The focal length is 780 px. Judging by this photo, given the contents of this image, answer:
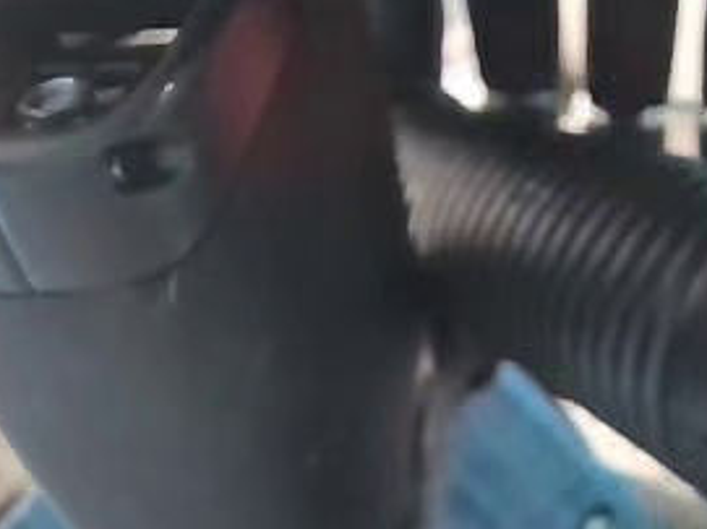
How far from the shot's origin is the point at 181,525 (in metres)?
0.081

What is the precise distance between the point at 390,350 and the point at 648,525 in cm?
16.8

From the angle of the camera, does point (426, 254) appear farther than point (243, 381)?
Yes

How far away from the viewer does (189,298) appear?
6.7cm

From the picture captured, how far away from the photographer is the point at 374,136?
7.4 centimetres

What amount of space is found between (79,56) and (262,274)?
0.022 meters

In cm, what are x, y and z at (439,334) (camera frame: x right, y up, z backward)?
(1.0, -0.8, -9.5)

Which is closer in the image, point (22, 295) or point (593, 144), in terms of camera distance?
point (22, 295)

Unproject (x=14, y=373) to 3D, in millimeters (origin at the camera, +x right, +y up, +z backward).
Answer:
(-28, -9, -75)

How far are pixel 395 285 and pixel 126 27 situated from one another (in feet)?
0.108

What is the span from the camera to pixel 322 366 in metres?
0.076

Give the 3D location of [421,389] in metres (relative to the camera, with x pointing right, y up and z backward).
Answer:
(0.008, -0.014, -0.089)

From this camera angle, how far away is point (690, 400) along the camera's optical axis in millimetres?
71

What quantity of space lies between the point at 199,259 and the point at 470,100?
0.066 m

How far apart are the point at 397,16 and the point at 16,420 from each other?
70 mm

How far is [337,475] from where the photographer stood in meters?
0.081

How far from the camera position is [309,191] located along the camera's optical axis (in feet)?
0.226

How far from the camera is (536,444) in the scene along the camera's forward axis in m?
0.197

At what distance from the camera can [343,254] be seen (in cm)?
7.3
